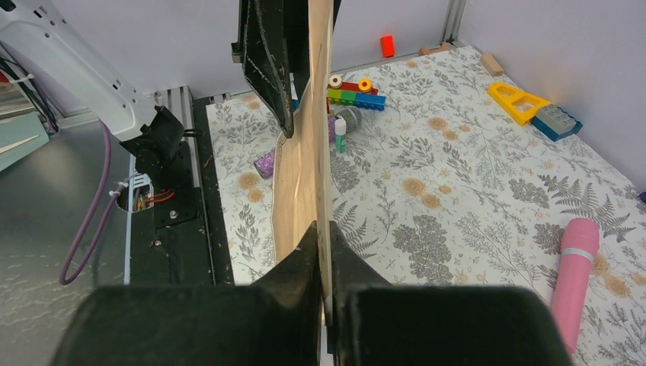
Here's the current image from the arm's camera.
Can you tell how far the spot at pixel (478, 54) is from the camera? 844 millimetres
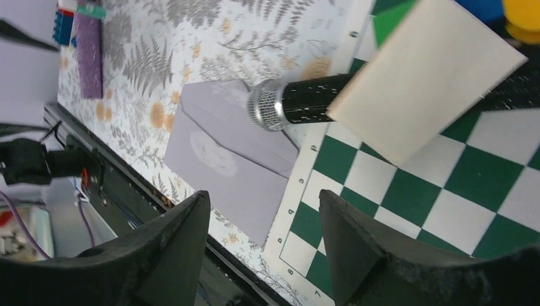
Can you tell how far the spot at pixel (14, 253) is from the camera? 1150 millimetres
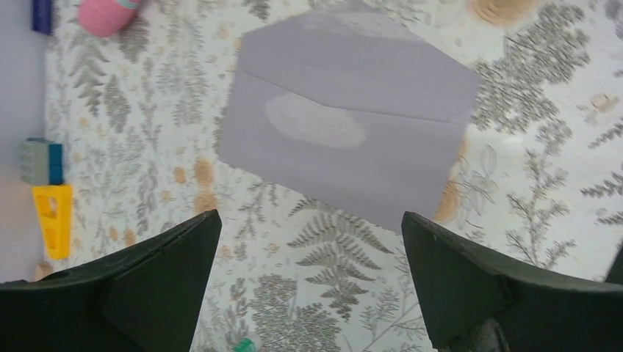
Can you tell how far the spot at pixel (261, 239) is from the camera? 322 millimetres
